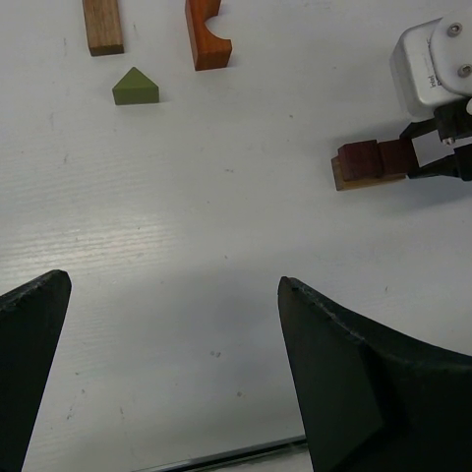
(1) Jaw opening for the olive-green triangle?
Solution: 0.034 m
(2) What depth would a depth sensor at the camera report for the olive-green triangle?
Solution: 0.316 m
